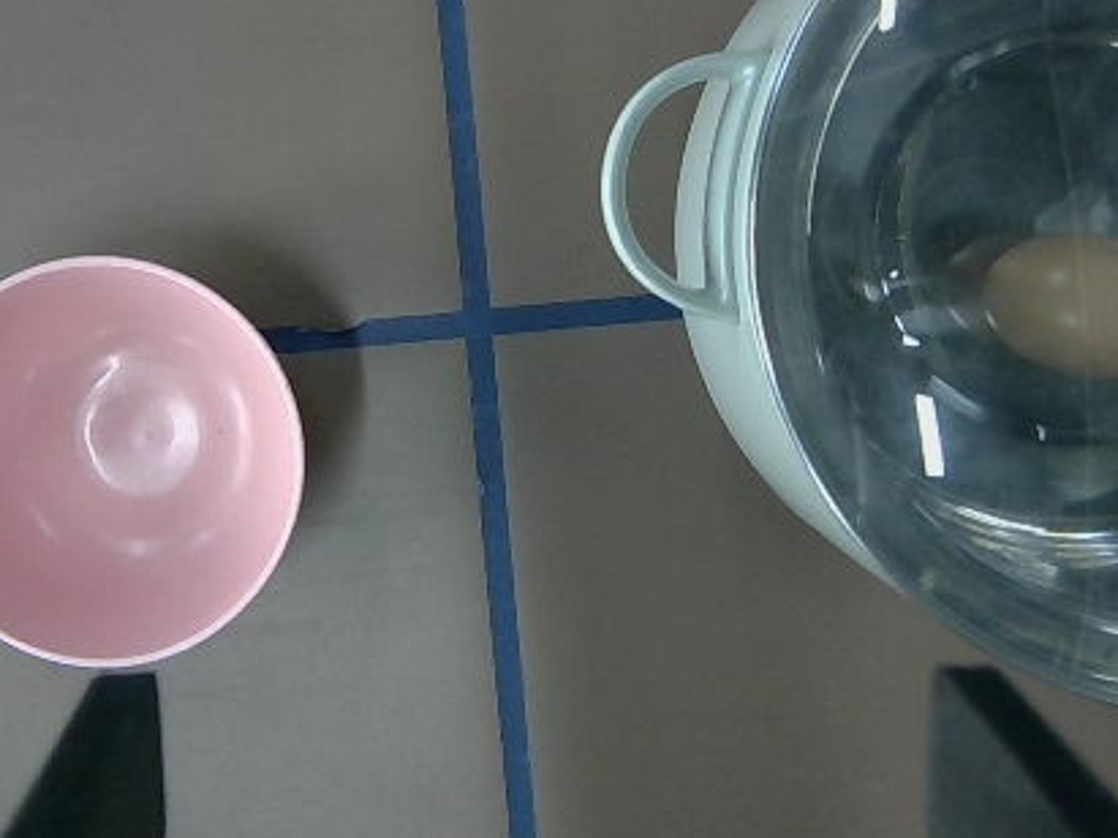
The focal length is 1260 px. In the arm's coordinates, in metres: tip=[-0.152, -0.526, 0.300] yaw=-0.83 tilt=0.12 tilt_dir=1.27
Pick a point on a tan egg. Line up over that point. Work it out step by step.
Tan egg: at (1070, 306)
Going straight down, the gripper lands at: (526, 405)
Offset right in the picture ≈ 0.161 m
Offset up in the picture ≈ 0.038 m
Picture right, in the arm's axes = (cos(yaw), sin(yaw)) = (cos(-0.83), sin(-0.83)) = (0.675, -0.738)
Picture up, in the arm's axes = (-sin(yaw), cos(yaw)) = (0.738, 0.675)
Move = offset right · picture right + offset up · picture up = 0.161 · (0.675, -0.738) + 0.038 · (0.738, 0.675) = (0.137, -0.093) m
Goal = tip + move = (-0.152, -0.526) + (0.137, -0.093) = (-0.015, -0.619) m
Length of the move = √(0.137² + (-0.093)²) = 0.166 m
Lined up before the move (within 0.02 m)? 0.166 ≥ 0.02, so no
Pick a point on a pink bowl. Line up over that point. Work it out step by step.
Pink bowl: at (102, 447)
Going straight down, the gripper lands at: (526, 405)
Offset right in the picture ≈ -0.154 m
Offset up in the picture ≈ -0.014 m
Picture right, in the arm's axes = (cos(yaw), sin(yaw)) = (cos(-0.83), sin(-0.83)) = (0.675, -0.738)
Picture up, in the arm's axes = (-sin(yaw), cos(yaw)) = (0.738, 0.675)
Move = offset right · picture right + offset up · picture up = -0.154 · (0.675, -0.738) + (-0.014) · (0.738, 0.675) = (-0.114, 0.104) m
Goal = tip + move = (-0.152, -0.526) + (-0.114, 0.104) = (-0.266, -0.422) m
Length of the move = √((-0.114)² + 0.104²) = 0.154 m
Lined up before the move (within 0.02 m)? 0.154 ≥ 0.02, so no
